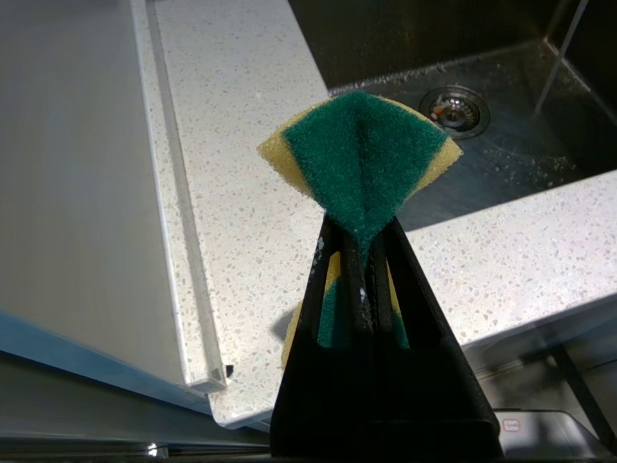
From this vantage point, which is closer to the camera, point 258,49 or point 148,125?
point 148,125

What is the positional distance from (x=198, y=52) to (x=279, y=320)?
310 mm

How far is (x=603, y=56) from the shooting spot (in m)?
0.575

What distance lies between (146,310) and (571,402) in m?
1.102

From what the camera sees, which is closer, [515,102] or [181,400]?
[181,400]

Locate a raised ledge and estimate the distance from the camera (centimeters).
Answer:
(180,211), 31.6 centimeters

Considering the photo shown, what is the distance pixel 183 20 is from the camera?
48.5 centimetres

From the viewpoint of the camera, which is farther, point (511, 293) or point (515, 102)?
point (515, 102)

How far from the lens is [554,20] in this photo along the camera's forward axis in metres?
0.648

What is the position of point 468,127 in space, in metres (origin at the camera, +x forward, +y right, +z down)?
(0.606, 0.234, -0.152)

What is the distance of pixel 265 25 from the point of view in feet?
1.538

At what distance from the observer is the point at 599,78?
59.2 cm

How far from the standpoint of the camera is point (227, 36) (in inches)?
18.36

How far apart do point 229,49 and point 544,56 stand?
0.524 meters

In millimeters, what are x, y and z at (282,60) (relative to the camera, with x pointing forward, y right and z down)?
(438, -27, -178)

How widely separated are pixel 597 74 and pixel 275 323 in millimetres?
602

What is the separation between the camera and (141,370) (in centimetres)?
20.3

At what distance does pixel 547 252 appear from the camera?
1.071 feet
